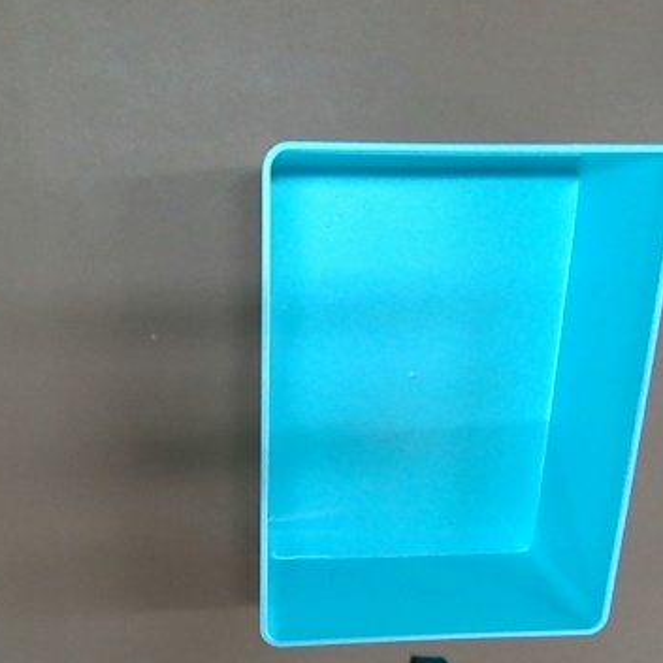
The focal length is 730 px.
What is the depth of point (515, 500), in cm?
58.0
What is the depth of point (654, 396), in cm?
56.1
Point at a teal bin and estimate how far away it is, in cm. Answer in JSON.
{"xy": [611, 387], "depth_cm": 47.9}
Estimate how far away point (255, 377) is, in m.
0.54
